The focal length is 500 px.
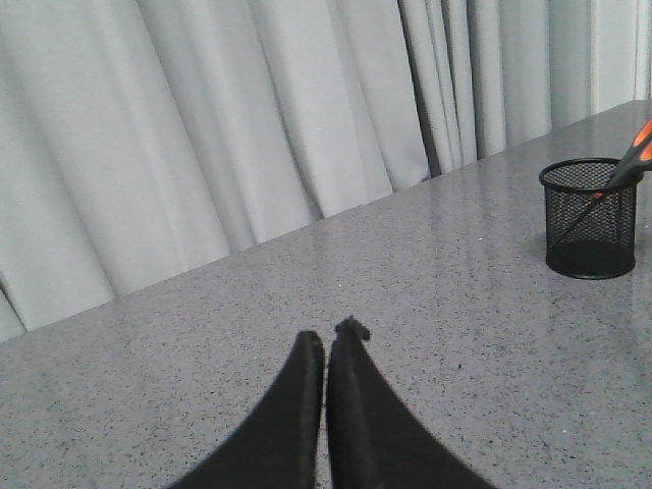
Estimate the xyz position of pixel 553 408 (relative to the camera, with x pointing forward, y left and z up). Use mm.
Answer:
(359, -161, -130)

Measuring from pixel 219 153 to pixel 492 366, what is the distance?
0.441 meters

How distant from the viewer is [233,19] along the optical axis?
0.631 meters

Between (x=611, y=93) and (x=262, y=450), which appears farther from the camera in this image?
(x=611, y=93)

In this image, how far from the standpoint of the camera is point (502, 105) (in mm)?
911

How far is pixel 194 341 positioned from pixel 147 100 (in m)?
0.282

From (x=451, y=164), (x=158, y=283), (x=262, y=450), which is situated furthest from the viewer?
(x=451, y=164)

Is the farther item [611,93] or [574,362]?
[611,93]

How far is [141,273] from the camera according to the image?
0.667 m

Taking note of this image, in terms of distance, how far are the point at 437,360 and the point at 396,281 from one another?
0.142 m

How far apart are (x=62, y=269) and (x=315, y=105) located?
1.272 feet

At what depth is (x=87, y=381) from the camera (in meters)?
0.493

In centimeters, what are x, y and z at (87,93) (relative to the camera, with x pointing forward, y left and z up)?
(58.2, 27.5, 15.0)

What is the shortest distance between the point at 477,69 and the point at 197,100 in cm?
50.0

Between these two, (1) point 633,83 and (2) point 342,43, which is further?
(1) point 633,83

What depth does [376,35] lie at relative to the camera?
0.770 metres

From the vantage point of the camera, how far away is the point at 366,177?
0.779m

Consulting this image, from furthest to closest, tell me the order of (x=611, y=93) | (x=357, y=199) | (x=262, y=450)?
(x=611, y=93) > (x=357, y=199) > (x=262, y=450)

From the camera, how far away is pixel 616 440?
0.325m

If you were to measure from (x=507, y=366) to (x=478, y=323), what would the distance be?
62mm

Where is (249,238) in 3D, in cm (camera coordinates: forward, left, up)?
(72.7, 11.2, -2.1)

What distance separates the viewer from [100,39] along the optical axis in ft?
1.830

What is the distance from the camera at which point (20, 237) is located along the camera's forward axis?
56.7 centimetres
